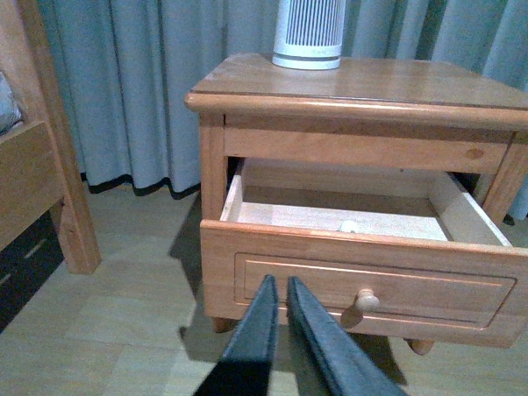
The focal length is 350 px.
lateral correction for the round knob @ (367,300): Right
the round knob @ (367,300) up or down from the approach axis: Down
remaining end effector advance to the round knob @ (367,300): 21 cm
